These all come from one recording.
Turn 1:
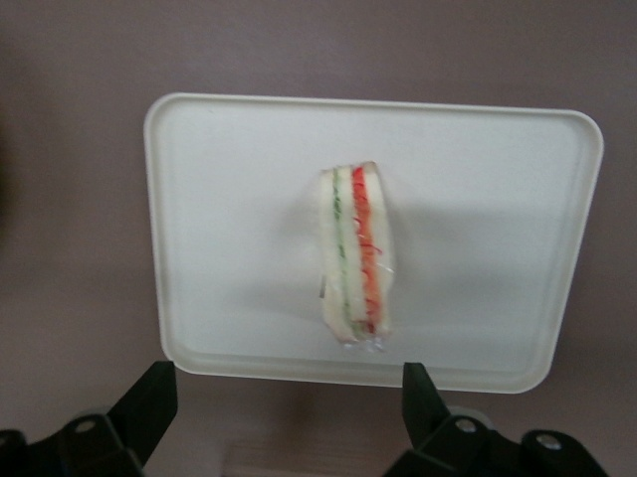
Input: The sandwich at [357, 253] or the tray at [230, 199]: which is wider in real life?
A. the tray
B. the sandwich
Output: A
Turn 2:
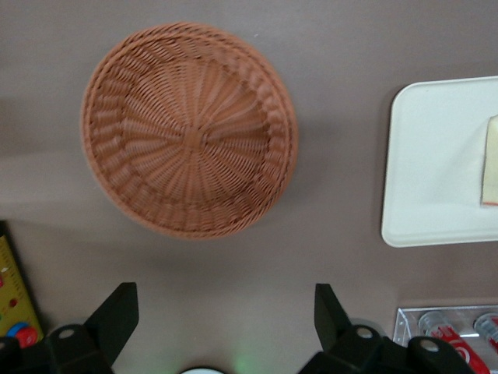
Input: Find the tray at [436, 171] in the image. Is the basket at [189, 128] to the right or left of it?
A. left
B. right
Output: A
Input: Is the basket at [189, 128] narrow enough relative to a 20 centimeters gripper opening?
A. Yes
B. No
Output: B
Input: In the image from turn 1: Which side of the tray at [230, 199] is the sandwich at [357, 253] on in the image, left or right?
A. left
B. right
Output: B
